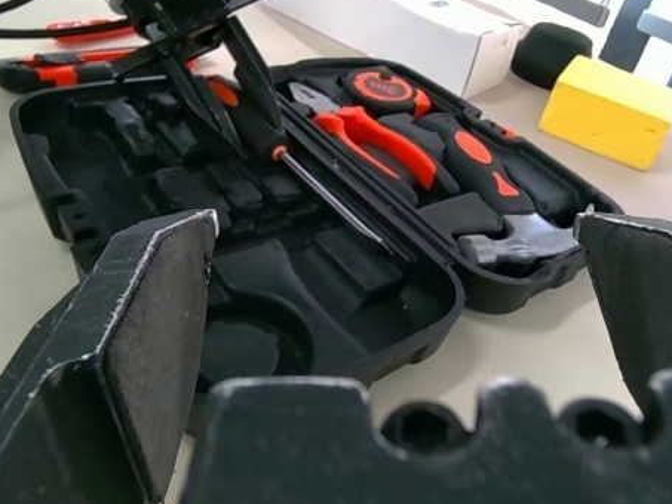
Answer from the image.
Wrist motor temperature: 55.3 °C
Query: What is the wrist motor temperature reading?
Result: The wrist motor temperature reads 55.3 °C.
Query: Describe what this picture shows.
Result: A robot gripper is held over an open black toolbox on a light table, with several orange and black hand tools in view and a yellow block nearby.
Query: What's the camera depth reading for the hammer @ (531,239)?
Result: 309 millimetres
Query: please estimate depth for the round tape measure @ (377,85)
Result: 428 millimetres
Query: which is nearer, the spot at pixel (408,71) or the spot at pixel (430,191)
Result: The spot at pixel (430,191)
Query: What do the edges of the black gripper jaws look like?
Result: Scuffed and worn
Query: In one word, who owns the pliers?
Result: Unknown
